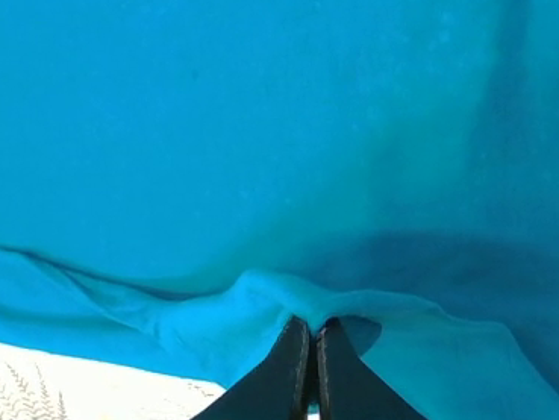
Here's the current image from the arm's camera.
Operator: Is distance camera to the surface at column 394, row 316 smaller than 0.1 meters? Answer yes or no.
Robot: no
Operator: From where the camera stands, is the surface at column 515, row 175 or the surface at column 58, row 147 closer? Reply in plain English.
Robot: The surface at column 515, row 175 is closest.
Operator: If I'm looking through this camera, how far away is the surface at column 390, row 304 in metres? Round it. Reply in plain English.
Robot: That's 0.21 meters.
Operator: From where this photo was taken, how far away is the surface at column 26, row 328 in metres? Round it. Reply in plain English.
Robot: Close to 0.41 meters.
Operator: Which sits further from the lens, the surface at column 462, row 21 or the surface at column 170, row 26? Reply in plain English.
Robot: It's the surface at column 170, row 26.
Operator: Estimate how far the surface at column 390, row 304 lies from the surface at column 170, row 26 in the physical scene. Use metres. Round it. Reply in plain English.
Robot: I get 0.17 meters.
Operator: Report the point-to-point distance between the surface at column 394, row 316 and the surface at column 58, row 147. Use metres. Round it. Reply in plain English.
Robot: Estimated: 0.24 meters.
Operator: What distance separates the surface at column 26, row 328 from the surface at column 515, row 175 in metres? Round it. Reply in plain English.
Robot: It's about 0.33 meters.
